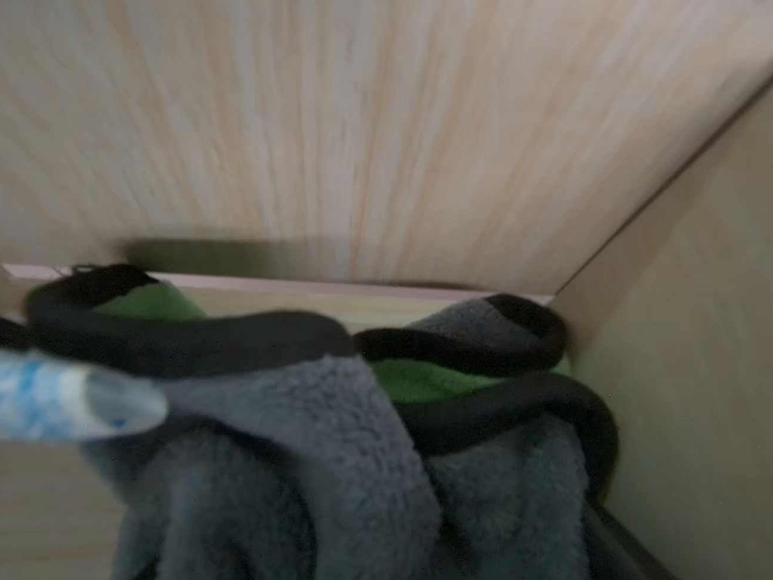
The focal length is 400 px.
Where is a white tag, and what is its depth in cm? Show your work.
Location: (32, 393)
Edges: (35, 442), (49, 355)
Apparent size = √((49 - 35)² + (442 - 355)²) = 88 px
True size ≈ 1.3 cm
Depth = focal length × true size / apparent size = 400 × 1.3 / 88 = 5.9 cm
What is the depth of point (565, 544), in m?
0.075
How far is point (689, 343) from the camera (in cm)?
7.5
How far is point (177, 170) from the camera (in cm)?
7.6
